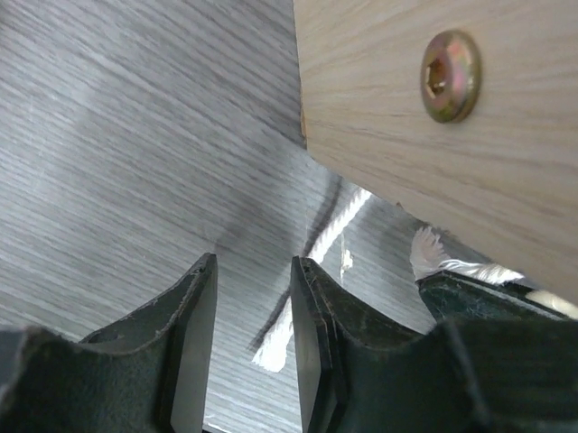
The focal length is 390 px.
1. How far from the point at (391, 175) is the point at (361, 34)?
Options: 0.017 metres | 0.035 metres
0.035 metres
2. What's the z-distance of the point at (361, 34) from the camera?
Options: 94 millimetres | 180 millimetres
94 millimetres
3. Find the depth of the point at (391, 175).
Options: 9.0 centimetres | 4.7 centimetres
9.0 centimetres
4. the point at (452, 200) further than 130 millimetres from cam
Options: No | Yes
No
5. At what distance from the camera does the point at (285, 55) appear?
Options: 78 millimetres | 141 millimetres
141 millimetres
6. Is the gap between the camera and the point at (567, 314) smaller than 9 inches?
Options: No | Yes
Yes
